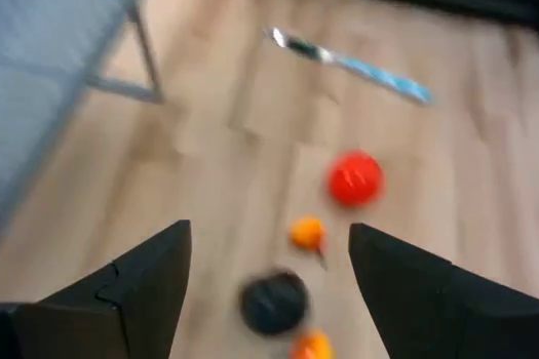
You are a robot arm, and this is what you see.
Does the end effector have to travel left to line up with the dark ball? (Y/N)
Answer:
N
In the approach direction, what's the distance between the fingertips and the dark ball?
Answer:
Approximately 10.9 centimetres.
